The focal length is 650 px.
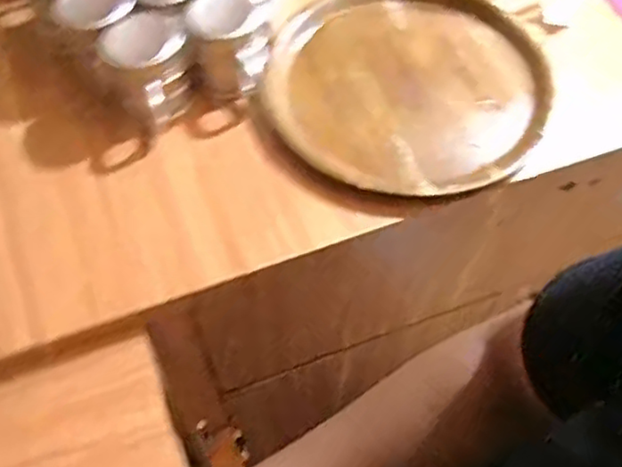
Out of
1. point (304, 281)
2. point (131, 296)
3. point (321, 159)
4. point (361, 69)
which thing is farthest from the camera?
point (304, 281)

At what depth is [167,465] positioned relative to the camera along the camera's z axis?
52.9 centimetres

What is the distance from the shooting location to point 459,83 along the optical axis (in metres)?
0.688

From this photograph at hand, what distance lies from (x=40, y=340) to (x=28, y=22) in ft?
1.190

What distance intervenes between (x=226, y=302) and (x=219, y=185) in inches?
10.11

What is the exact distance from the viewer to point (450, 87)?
68.4 centimetres

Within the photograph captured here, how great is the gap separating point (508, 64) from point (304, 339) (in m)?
0.425

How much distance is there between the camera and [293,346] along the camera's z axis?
2.859ft

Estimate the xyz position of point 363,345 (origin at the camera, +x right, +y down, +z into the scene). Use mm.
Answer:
(70, 152, 896)

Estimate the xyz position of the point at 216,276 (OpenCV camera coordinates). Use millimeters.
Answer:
(-84, 38, 577)

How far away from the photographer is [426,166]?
2.144 ft

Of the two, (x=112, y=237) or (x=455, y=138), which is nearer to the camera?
(x=112, y=237)

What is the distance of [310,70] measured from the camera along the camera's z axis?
0.683m

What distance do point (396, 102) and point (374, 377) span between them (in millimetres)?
427

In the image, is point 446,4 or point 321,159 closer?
point 321,159

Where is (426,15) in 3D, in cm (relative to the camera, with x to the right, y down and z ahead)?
(12.9, -24.5, 72.7)

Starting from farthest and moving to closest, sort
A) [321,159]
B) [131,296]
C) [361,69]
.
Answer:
[361,69] → [321,159] → [131,296]

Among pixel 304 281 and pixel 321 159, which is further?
pixel 304 281

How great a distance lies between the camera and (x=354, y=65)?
27.41 inches

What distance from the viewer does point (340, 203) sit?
60.8 centimetres

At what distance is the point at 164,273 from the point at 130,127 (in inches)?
6.41

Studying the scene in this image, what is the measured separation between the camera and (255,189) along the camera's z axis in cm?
61.3

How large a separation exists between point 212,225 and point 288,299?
0.842ft
